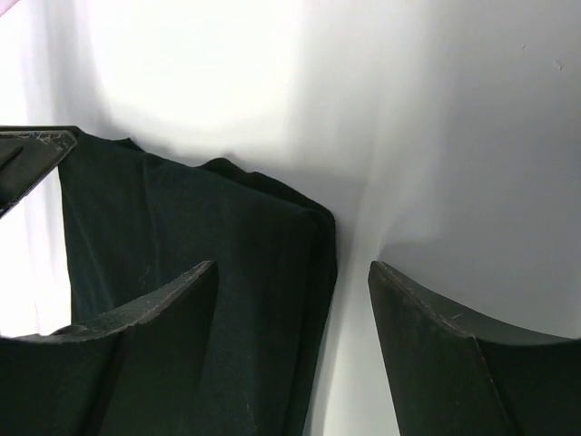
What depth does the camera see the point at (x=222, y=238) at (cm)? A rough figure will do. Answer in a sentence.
The point at (x=222, y=238) is at a depth of 20 cm.
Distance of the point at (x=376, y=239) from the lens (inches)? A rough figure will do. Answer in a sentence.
The point at (x=376, y=239) sits 7 in from the camera.
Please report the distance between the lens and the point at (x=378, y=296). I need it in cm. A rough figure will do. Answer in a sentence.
In camera coordinates, the point at (x=378, y=296) has a depth of 14 cm.
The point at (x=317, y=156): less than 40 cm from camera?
Yes.
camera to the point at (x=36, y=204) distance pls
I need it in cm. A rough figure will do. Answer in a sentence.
The point at (x=36, y=204) sits 45 cm from the camera.
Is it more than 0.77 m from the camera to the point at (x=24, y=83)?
No.
